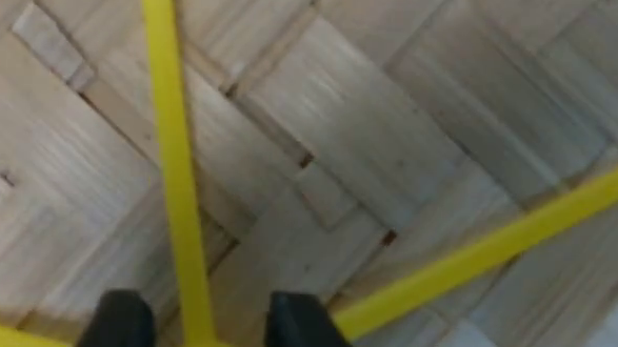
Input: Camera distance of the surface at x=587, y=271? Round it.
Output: I'd estimate 14 cm.
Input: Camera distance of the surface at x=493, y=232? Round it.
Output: I'd estimate 14 cm.
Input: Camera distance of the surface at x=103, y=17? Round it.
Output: I'd estimate 13 cm.
